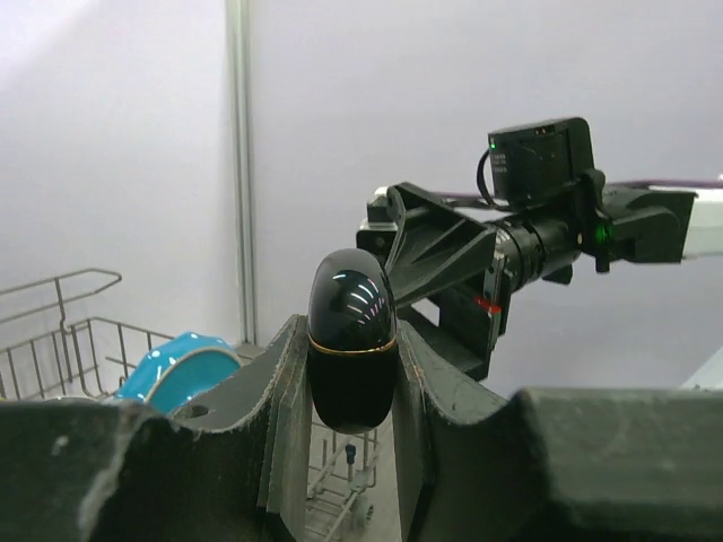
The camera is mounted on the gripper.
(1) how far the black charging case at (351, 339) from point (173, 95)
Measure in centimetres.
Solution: 82
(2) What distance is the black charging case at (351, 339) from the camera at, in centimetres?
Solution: 11
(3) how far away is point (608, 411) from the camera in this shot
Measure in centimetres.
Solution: 3
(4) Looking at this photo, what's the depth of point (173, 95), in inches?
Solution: 31
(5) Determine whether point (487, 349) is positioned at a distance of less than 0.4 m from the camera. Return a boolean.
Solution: true
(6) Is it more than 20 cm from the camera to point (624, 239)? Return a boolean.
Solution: true
